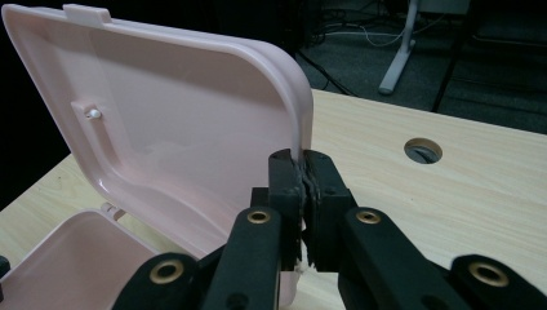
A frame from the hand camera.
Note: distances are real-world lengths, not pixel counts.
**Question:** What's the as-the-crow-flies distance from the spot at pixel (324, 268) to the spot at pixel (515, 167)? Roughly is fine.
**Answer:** Between the spot at pixel (324, 268) and the spot at pixel (515, 167), the distance is 40 centimeters.

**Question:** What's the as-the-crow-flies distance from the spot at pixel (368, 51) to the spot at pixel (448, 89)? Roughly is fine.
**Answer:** Between the spot at pixel (368, 51) and the spot at pixel (448, 89), the distance is 52 centimeters.

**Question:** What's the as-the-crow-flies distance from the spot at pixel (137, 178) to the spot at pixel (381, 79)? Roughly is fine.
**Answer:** Between the spot at pixel (137, 178) and the spot at pixel (381, 79), the distance is 148 centimeters.

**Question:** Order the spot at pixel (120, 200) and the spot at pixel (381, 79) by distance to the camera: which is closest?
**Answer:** The spot at pixel (120, 200) and the spot at pixel (381, 79) differ in depth, and the closer of them is the spot at pixel (120, 200).

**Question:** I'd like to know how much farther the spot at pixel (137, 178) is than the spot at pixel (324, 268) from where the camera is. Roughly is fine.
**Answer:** The difference in camera distance, the spot at pixel (137, 178) minus the spot at pixel (324, 268), is 18 centimeters.

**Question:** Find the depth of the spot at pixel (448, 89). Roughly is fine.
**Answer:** The spot at pixel (448, 89) sits 137 centimeters from the camera.

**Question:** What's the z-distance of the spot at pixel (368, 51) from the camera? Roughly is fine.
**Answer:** From where the picture was taken, the spot at pixel (368, 51) is about 168 centimeters away.

